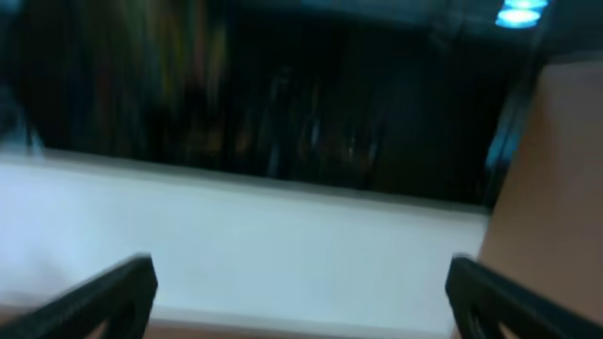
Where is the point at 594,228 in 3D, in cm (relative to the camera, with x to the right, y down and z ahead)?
(51.7, 10.5, 52.9)

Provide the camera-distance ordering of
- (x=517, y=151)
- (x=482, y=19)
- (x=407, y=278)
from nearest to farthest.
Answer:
(x=482, y=19) → (x=517, y=151) → (x=407, y=278)

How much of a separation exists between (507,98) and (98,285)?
0.812 m

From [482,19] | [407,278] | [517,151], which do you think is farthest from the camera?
[407,278]

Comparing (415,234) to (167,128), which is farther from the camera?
(415,234)

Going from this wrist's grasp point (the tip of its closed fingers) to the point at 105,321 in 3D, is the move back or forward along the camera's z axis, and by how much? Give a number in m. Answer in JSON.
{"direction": "back", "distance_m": 0.020}

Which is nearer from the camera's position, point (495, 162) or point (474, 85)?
point (474, 85)

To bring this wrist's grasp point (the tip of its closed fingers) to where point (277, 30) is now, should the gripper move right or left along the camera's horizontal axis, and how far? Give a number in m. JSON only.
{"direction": "left", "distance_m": 0.044}

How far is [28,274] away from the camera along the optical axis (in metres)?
0.740

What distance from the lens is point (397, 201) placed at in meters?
0.744

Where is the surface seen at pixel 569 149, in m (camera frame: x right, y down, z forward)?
(0.518, -0.036, 0.579)

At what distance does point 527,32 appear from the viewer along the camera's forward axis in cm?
63.1

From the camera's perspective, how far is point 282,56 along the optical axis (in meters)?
0.643

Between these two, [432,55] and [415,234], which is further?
[415,234]

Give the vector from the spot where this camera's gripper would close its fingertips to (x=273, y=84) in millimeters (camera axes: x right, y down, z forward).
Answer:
(-54, -216, 565)

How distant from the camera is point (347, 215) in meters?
0.745

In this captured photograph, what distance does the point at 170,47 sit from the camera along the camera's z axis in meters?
0.633

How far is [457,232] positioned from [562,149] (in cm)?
29.2

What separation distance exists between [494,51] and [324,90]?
37.0 centimetres

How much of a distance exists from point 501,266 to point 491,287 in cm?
77.3

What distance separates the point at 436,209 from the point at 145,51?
75.6 centimetres

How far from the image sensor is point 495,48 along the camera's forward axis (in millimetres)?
643

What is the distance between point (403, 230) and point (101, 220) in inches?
28.72

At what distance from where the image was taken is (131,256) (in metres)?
0.736

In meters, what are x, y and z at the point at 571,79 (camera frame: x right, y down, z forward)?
(0.528, -0.172, 0.587)

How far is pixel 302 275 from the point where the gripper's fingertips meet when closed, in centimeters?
72.1

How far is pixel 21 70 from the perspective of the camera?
0.637 meters
